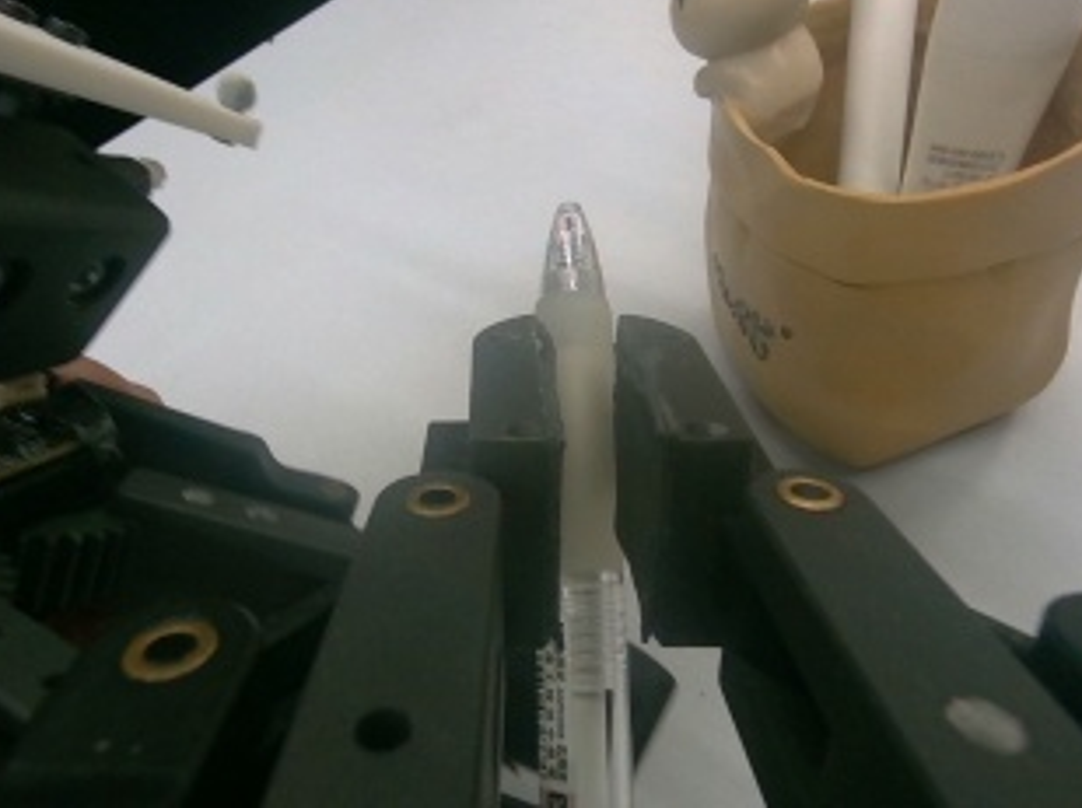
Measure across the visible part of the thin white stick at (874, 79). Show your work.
Real span ≈ 1.2 cm
Endpoints: (848, 77), (908, 82)
Apparent span = sqrt((908 - 848)^2 + (82 - 77)^2) = 60 px
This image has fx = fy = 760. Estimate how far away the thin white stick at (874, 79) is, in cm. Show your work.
Distance from the camera = focal length * real span / apparent span = 760 * 1.2 / 60 = 15.2 cm
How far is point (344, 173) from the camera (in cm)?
33.1
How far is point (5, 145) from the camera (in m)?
0.099
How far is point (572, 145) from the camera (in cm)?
30.0
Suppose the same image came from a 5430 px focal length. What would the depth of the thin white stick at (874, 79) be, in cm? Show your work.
Distance from the camera = focal length * real span / apparent span = 5430 * 1.2 / 60 = 108.6 cm
